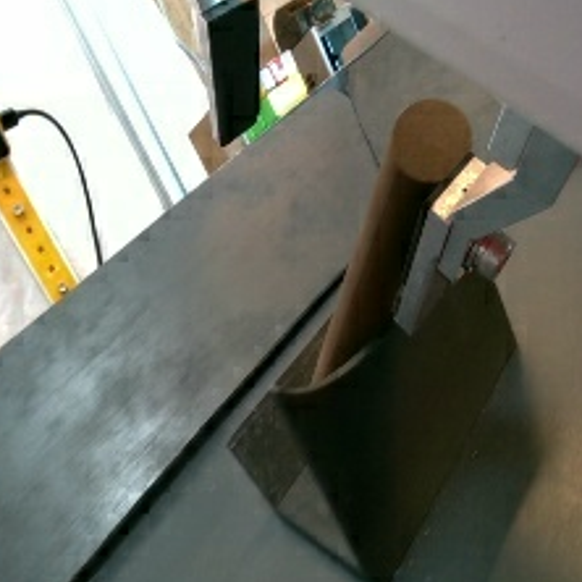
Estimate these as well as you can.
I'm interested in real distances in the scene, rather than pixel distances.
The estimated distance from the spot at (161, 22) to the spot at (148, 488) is 467 mm.
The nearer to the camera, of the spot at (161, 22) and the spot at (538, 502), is the spot at (538, 502).
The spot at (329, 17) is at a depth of 2870 mm.
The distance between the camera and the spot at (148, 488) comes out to 328 mm.
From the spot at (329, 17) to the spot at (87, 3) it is 2682 mm.
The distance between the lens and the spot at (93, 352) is 391 mm.
